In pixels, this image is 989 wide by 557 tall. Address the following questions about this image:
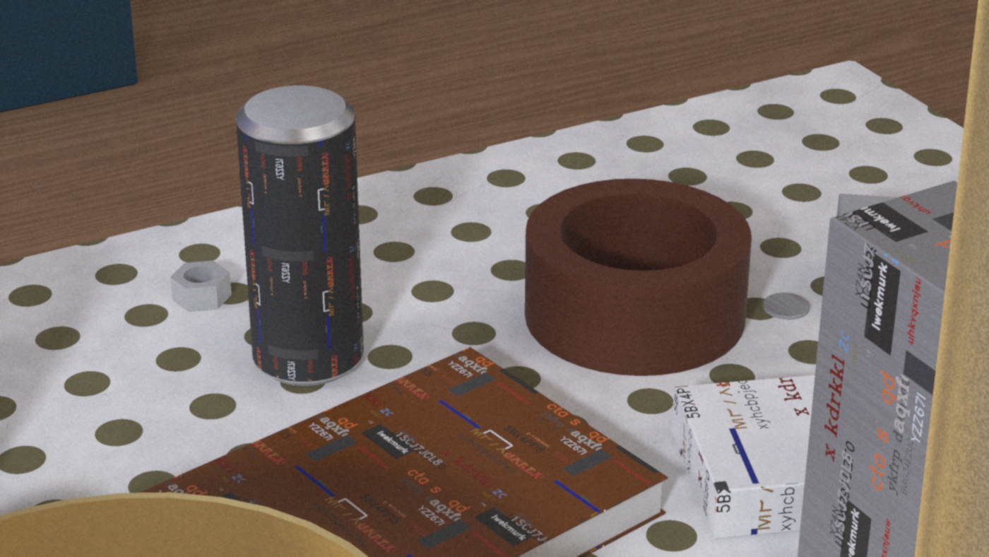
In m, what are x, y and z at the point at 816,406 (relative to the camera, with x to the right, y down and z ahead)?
(0.125, 0.050, 0.800)

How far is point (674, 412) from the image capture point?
0.925 m

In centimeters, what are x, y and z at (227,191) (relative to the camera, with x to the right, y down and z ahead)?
(-35.7, -11.6, 274.1)

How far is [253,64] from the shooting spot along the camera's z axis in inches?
121.54

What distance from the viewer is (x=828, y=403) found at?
79.2 cm

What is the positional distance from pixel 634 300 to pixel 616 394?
0.045 meters

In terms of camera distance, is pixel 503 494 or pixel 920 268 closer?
pixel 920 268

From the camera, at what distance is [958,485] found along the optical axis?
16.91 inches

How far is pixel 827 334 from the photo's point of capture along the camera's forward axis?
0.781 m

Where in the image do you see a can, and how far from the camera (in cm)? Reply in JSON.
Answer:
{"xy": [301, 233], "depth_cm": 91.9}

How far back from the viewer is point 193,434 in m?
0.931

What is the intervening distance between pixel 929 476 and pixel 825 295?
1.093 ft

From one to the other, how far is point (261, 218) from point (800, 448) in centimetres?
25.9

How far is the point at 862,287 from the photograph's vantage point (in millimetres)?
753

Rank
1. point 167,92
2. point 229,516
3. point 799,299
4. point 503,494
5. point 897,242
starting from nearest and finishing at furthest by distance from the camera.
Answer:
point 229,516 → point 897,242 → point 503,494 → point 799,299 → point 167,92

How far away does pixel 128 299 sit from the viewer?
103.3 centimetres

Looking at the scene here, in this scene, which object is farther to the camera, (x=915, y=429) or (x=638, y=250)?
(x=638, y=250)

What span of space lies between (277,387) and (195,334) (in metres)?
0.064
